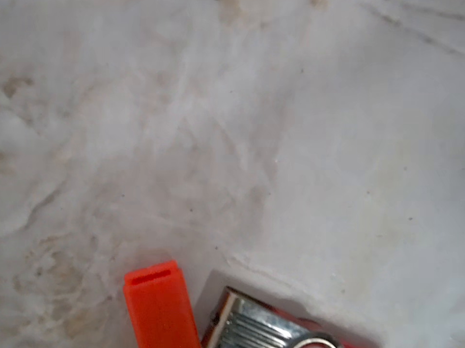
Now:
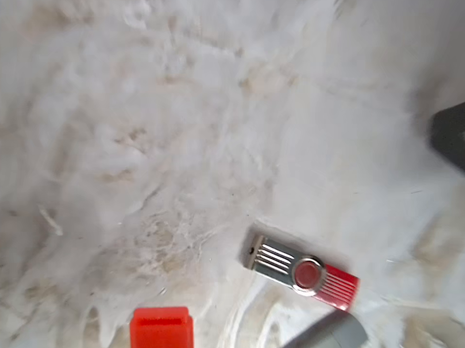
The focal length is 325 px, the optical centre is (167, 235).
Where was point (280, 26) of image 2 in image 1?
out of view
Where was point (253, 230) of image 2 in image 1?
[222, 277]
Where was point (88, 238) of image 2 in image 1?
out of view
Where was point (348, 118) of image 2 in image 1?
[416, 78]
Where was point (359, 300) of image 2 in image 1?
out of view
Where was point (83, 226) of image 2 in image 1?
out of view
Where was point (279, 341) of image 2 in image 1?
out of view
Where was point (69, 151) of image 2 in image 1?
out of view
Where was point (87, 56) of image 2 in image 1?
out of view
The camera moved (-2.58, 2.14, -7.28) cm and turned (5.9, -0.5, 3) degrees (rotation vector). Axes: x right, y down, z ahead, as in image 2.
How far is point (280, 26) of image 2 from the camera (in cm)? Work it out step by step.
Same point in image 1: out of view, so can't triangulate
Depth by eye ≈ 16.1 cm
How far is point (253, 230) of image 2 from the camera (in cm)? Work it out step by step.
Same point in image 1: (222, 277)
Lens distortion: small
Corrected for the turn = (222, 277) rotated by (-5.9, 0.5, -3) degrees = (229, 309)
Shift in y = 309 - 230 = 79 px
Pixels from centre = 309 - 235 = 74 px
Depth = (focal length · move down - pixels from centre · move ahead) / shift = (325 · 2.14 - 74 · (-7.28)) / 79 = (695.5 - (-538.72)) / 79 = 1234.22 / 79 = 15.6 cm
